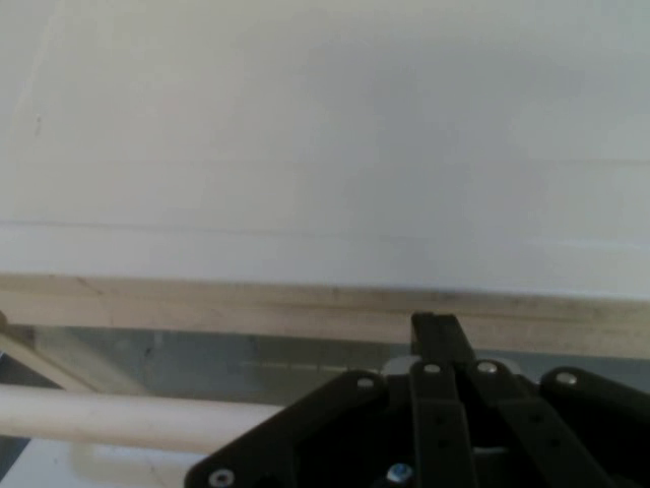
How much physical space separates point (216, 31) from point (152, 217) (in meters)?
0.10

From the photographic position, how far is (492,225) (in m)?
0.22

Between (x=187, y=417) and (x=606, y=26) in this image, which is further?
(x=606, y=26)

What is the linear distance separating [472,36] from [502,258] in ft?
0.34

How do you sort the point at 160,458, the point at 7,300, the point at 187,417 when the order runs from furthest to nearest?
1. the point at 160,458
2. the point at 7,300
3. the point at 187,417

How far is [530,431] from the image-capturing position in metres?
0.11

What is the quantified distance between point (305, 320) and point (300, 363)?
0.29 m

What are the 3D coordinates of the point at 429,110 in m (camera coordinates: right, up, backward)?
(0.042, 0.054, -0.248)

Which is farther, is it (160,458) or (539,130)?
(160,458)

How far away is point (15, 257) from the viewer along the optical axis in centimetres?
24.2

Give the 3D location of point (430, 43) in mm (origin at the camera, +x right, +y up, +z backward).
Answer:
(45, 86, -264)

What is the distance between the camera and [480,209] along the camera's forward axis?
0.23m

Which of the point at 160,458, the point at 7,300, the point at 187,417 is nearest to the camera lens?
the point at 187,417

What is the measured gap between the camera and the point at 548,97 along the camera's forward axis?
0.800ft

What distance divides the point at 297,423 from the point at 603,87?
7.59 inches

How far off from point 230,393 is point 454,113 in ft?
1.14

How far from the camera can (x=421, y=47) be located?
26.3 centimetres

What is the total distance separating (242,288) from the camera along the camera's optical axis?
0.23 m

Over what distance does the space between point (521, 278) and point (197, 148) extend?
0.14 metres

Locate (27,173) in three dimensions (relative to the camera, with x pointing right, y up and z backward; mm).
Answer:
(-125, 29, -260)

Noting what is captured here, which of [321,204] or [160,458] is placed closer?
[321,204]

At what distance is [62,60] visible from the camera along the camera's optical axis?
0.942ft

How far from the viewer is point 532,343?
0.23 metres
